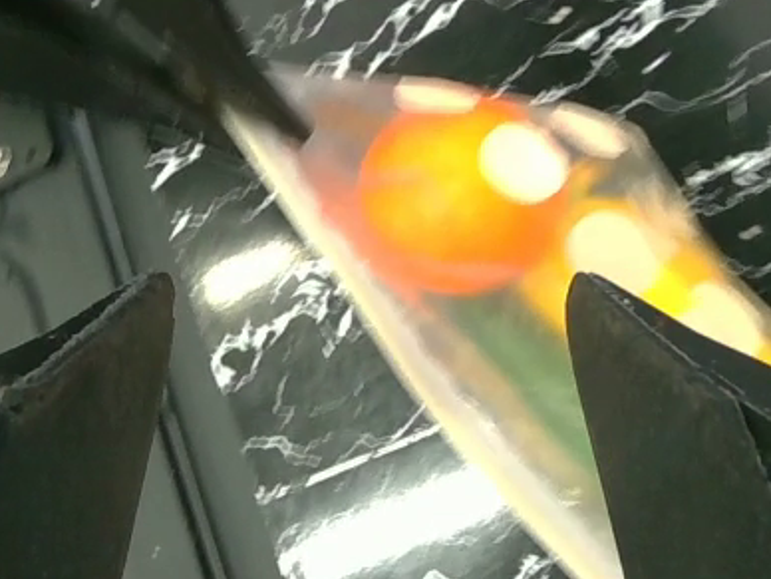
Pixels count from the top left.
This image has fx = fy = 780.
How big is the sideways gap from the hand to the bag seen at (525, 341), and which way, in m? 0.043 m right
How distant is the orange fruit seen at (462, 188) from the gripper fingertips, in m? 0.098 m
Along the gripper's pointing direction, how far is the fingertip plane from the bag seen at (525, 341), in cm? 2.4 cm
